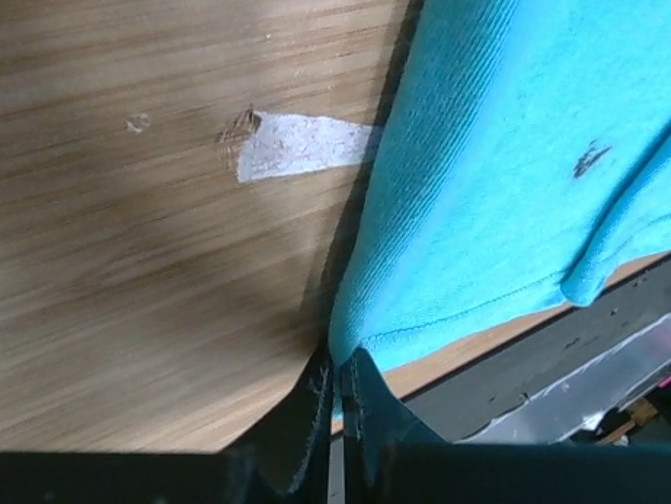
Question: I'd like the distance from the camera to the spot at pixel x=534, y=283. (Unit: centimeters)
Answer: 17.5 cm

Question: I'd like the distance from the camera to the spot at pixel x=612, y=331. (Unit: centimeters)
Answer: 33.2 cm

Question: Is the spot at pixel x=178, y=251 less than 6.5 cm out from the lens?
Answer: Nope

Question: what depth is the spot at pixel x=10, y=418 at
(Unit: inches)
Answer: 3.9 in

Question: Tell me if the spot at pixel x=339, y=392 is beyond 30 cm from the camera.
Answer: Nope

